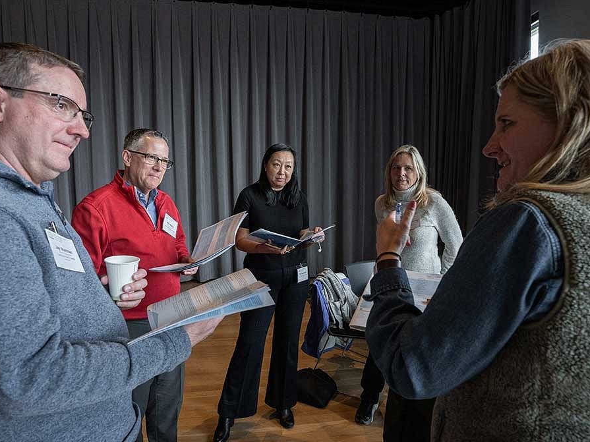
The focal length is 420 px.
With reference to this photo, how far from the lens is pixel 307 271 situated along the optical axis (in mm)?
2469

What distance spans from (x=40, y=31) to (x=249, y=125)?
2525 millimetres

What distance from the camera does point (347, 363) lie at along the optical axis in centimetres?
326

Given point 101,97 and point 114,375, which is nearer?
point 114,375

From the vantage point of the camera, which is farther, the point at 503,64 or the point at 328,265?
the point at 328,265

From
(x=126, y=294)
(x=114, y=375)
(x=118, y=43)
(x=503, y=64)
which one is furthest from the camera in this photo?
(x=118, y=43)

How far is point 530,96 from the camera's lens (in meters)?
0.78

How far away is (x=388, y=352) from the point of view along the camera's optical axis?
78cm

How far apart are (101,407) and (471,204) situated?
4261 millimetres

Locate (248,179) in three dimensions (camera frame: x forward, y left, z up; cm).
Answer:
(540, 60, 53)

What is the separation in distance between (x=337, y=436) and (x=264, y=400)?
0.59 metres

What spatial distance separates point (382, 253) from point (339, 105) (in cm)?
477

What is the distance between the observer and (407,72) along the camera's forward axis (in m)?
5.55

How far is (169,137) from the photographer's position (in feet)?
17.0

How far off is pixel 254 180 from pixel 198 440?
356cm

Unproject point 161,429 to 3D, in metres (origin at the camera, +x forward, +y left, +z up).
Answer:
(2.00, 0.64, -1.00)

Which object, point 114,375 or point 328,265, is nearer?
point 114,375

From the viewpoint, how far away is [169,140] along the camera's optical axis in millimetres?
5115

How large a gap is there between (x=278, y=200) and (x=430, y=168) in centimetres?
335

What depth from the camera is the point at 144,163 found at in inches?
75.6

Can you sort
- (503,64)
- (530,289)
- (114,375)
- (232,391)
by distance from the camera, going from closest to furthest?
(530,289) < (114,375) < (232,391) < (503,64)

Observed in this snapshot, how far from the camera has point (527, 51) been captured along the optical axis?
156 inches

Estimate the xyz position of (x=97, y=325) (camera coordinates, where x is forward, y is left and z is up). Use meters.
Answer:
(0.90, 0.42, -0.23)
